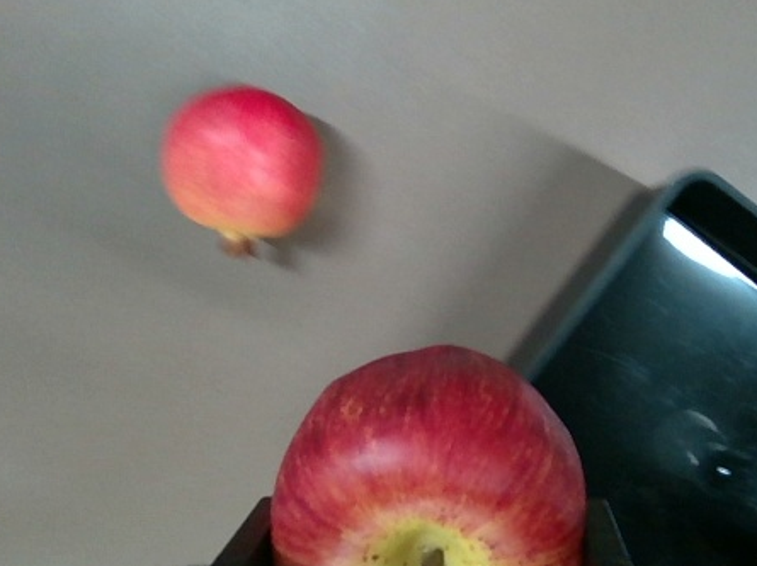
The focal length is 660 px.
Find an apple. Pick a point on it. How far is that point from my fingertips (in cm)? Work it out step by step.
Where the fingertips would meet: pixel (432, 548), depth ≈ 16.4 cm
Apple: pixel (429, 515), depth ≈ 13.0 cm
Forward = object depth − fingertip depth = 13.0 − 16.4 = -3.4 cm
Right of the fingertips ≈ 0.2 cm
Down from the fingertips ≈ -2.0 cm
Straight-line distance = √(forward² + right² + down²) = √((-3.4)² + 0.2² + (-2.0)²) = 3.9 cm
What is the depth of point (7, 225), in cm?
39.8
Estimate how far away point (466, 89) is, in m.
0.369
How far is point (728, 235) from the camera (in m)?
0.351
